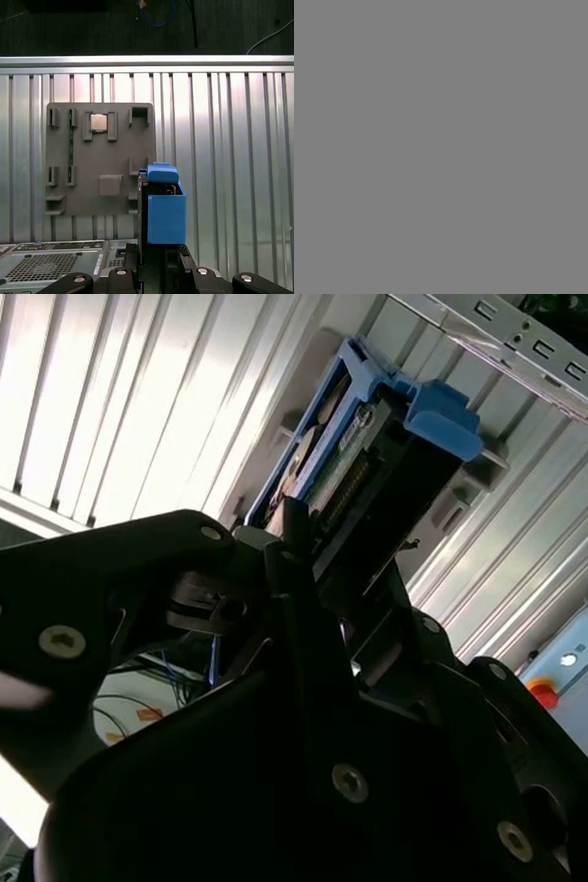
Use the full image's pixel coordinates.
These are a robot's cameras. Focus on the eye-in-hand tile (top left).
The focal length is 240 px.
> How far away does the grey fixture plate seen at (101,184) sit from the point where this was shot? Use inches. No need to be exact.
Roughly 13 inches.
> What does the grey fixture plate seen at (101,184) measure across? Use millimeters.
Maybe 203 millimeters.
